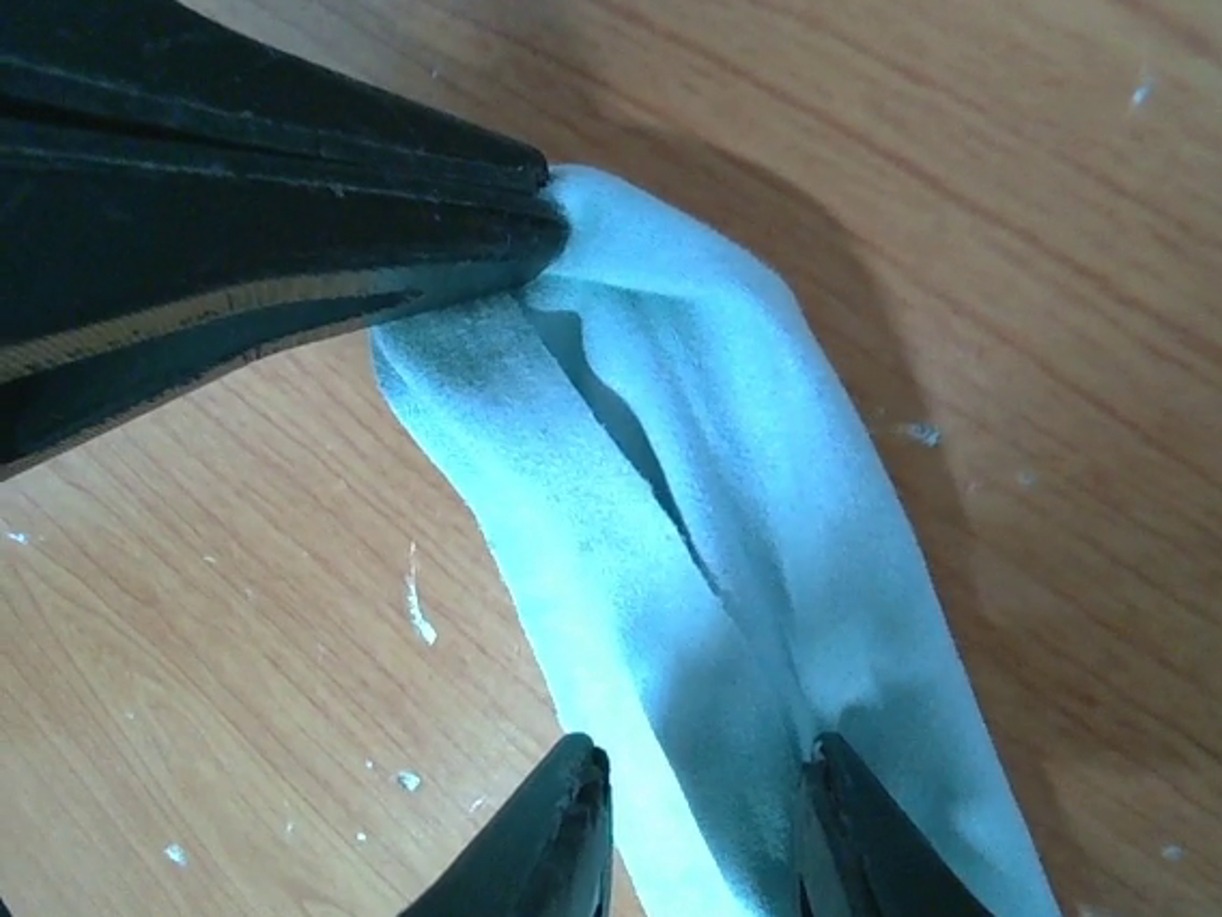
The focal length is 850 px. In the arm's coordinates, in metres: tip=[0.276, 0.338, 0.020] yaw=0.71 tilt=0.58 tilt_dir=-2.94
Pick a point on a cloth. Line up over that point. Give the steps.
Cloth: pixel (652, 442)
Going straight down, the gripper lands at: (709, 739)
Offset right in the picture ≈ -0.008 m
Offset up in the picture ≈ 0.033 m
Picture right, in the arm's axes = (cos(yaw), sin(yaw)) = (cos(0.71), sin(0.71)) = (0.758, 0.652)
Picture up, in the arm's axes = (-sin(yaw), cos(yaw)) = (-0.652, 0.758)
Move = offset right · picture right + offset up · picture up = -0.008 · (0.758, 0.652) + 0.033 · (-0.652, 0.758) = (-0.028, 0.020) m
Goal = tip + move = (0.276, 0.338) + (-0.028, 0.020) = (0.248, 0.358) m
Length of the move = √((-0.028)² + 0.020²) = 0.034 m
Lined up already (within 0.02 m)? 0.034 ≥ 0.02, so no
